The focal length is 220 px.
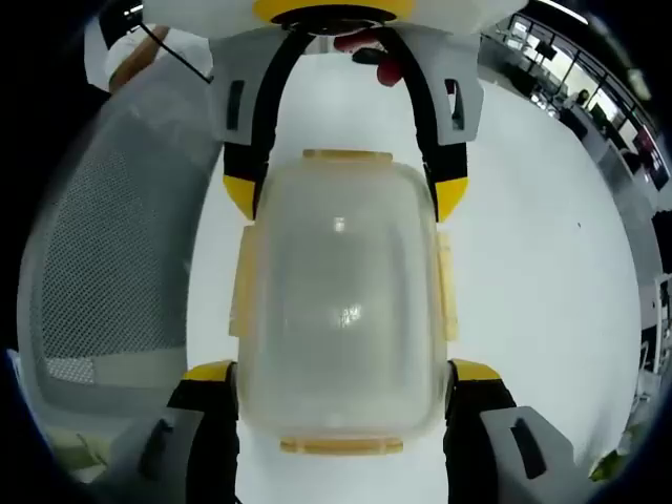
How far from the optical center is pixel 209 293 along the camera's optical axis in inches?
7.09

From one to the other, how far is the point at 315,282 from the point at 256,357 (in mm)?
47

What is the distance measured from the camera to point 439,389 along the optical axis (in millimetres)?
90

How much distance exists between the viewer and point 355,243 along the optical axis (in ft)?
0.363

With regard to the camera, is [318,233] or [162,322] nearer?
[318,233]

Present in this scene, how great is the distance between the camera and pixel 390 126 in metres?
0.257

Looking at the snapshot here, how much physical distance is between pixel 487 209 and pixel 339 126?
21.1cm

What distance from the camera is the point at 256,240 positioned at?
11.3 cm

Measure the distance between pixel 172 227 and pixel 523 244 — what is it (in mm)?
412

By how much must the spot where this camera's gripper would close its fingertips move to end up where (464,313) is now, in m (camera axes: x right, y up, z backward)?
(0.103, 0.006, -0.049)

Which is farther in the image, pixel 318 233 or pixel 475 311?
pixel 475 311

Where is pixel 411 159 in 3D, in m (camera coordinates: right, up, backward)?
(0.084, 0.118, -0.235)

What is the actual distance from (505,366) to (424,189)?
0.191 meters

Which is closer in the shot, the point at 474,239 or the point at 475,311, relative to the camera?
the point at 475,311

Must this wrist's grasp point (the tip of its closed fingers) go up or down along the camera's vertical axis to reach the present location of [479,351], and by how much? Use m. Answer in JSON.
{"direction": "down", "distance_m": 0.030}

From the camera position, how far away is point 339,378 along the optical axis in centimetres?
9.2

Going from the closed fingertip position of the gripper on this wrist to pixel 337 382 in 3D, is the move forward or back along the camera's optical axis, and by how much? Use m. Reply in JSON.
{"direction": "back", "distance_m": 0.036}

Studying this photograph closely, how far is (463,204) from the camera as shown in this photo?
21.6 centimetres

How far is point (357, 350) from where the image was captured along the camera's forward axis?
9.7 centimetres

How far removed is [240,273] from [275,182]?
5.7 cm

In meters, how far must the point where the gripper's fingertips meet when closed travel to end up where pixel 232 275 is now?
0.130

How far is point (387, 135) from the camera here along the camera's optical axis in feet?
0.816

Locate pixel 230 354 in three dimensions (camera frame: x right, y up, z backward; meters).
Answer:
(-0.094, -0.082, -0.162)

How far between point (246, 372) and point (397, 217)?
112mm

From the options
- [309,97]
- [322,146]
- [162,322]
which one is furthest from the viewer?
[309,97]

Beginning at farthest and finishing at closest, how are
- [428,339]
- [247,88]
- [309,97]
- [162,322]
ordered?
[309,97] > [162,322] > [428,339] > [247,88]

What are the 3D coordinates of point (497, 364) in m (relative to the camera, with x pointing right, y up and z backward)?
(0.153, -0.103, -0.158)
